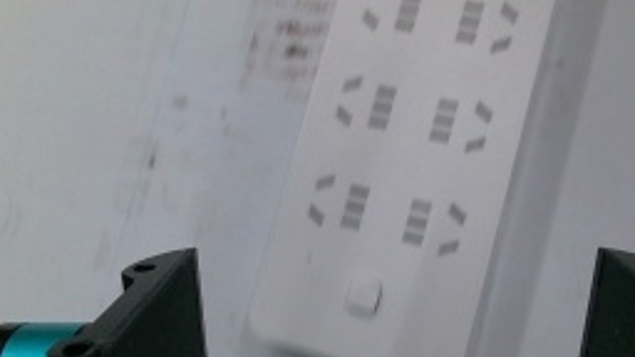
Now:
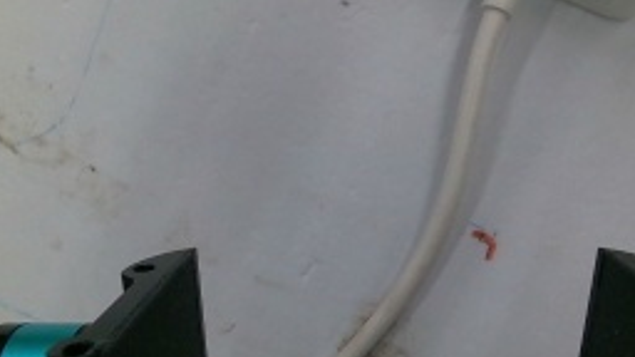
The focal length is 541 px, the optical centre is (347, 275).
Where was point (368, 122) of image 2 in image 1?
out of view
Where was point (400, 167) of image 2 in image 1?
out of view
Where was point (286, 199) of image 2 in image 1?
out of view
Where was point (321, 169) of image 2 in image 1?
out of view
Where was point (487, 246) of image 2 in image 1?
out of view
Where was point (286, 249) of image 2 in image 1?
out of view
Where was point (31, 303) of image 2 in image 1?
out of view
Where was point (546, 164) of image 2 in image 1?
out of view
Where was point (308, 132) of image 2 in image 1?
out of view
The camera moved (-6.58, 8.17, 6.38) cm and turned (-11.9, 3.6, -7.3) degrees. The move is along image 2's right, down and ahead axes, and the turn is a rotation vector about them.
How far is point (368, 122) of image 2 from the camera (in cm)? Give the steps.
In image 1: out of view, so can't triangulate
Depth by eye ≈ 18.2 cm
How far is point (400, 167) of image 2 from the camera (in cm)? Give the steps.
In image 1: out of view, so can't triangulate
Depth by eye ≈ 18.3 cm
